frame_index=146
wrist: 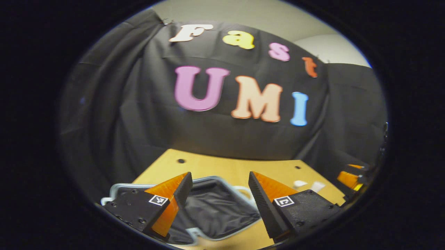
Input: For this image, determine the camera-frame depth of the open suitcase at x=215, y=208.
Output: About 29.2cm
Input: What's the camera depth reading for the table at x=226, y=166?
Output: About 62.9cm
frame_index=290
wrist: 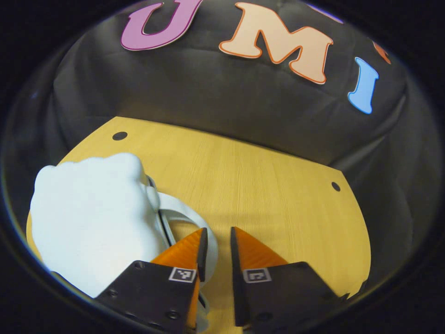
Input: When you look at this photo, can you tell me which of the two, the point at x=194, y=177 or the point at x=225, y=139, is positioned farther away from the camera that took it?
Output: The point at x=225, y=139
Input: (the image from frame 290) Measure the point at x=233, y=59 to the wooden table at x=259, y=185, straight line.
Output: About 40.1cm
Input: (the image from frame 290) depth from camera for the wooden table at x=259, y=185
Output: About 37.9cm
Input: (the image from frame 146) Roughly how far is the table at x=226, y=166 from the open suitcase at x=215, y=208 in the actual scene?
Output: About 34.5cm
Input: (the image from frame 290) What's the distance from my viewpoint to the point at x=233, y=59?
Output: About 29.9cm
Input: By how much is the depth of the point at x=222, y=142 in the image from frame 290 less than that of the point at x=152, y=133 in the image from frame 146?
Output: 19.1cm
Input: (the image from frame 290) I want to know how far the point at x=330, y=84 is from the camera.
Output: About 30.0cm
